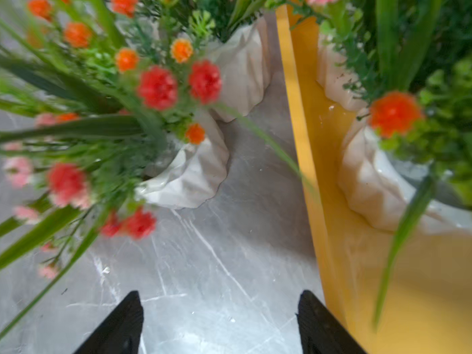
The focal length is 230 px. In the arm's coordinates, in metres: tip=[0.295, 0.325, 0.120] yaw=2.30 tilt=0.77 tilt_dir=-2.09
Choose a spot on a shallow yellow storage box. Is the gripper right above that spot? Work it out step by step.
Shallow yellow storage box: at (465, 326)
Spot straight below the gripper: (258, 271)
Error right in the image ≈ 0.135 m
Error up in the image ≈ -0.027 m
Image right, in the arm's axes = (cos(yaw), sin(yaw)) = (cos(2.30), sin(2.30)) = (-0.666, 0.746)
Image up, in the arm's axes = (-sin(yaw), cos(yaw)) = (-0.746, -0.666)
Move = error right × image right + error up × image up = 0.135 × (-0.666, 0.746) + (-0.027) × (-0.746, -0.666) = (-0.070, 0.119) m
Goal = tip + move = (0.295, 0.325) + (-0.070, 0.119) = (0.225, 0.444) m
Length of the move = √((-0.070)² + 0.119²) = 0.138 m
Lined up (within 0.02 m)? 0.138 ≥ 0.02, so no
